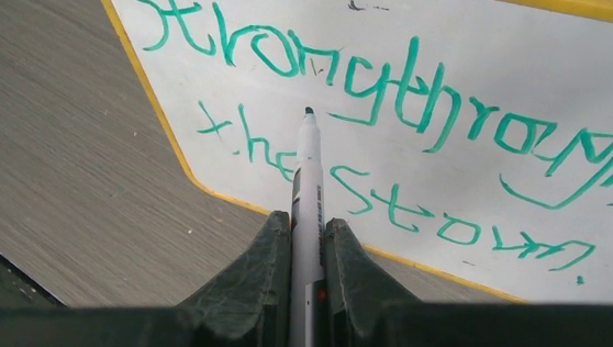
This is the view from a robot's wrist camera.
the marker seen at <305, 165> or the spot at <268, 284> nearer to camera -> the spot at <268, 284>
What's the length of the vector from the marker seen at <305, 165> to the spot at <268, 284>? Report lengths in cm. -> about 7.1 centimeters
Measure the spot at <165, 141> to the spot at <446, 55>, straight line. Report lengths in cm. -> about 27.9 centimeters
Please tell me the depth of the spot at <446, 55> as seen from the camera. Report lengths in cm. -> about 17.4 centimeters
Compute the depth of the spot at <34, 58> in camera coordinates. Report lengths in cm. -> about 43.3 centimeters
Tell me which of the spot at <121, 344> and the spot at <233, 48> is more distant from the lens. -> the spot at <233, 48>
